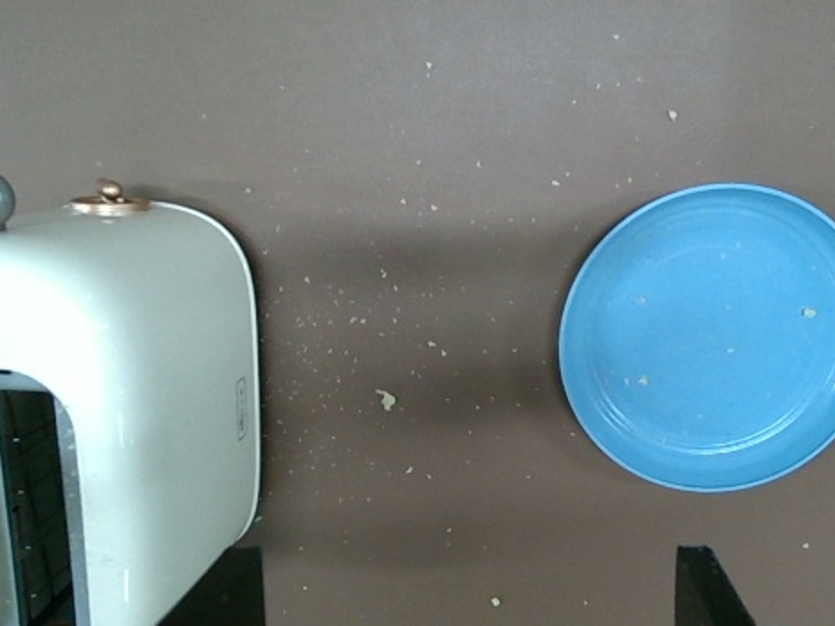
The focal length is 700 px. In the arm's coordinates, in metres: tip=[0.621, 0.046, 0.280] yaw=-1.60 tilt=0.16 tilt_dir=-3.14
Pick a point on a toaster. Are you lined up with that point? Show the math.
Toaster: at (96, 320)
Where the gripper would land: (497, 284)
Gap right in the picture ≈ -0.161 m
Gap up in the picture ≈ 0.024 m (as if seen from straight overhead; perspective puts the point's pixel below the landing spot)
Picture right, in the arm's axes = (cos(yaw), sin(yaw)) = (cos(-1.60), sin(-1.60)) = (-0.029, -1.000)
Picture up, in the arm's axes = (-sin(yaw), cos(yaw)) = (1.000, -0.029)
Move = gap right * picture right + gap up * picture up = -0.161 * (-0.029, -1.000) + 0.024 * (1.000, -0.029) = (0.029, 0.160) m
New position = tip + move = (0.621, 0.046) + (0.029, 0.160) = (0.650, 0.206) m
Length of the move = sqrt(0.029^2 + 0.160^2) = 0.163 m
Lined up (within 0.02 m)? 0.163 >= 0.02, so no
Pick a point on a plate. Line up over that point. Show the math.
Plate: at (720, 329)
Where the gripper would land: (497, 284)
Gap right in the picture ≈ 0.142 m
Gap up in the picture ≈ -0.031 m
Picture right, in the arm's axes = (cos(yaw), sin(yaw)) = (cos(-1.60), sin(-1.60)) = (-0.029, -1.000)
Picture up, in the arm's axes = (-sin(yaw), cos(yaw)) = (1.000, -0.029)
Move = gap right * picture right + gap up * picture up = 0.142 * (-0.029, -1.000) + (-0.031) * (1.000, -0.029) = (-0.035, -0.141) m
New position = tip + move = (0.621, 0.046) + (-0.035, -0.141) = (0.586, -0.095) m
Length of the move = sqrt((-0.035)^2 + (-0.141)^2) = 0.145 m
Lined up to begin with (within 0.02 m)? 0.145 >= 0.02, so no
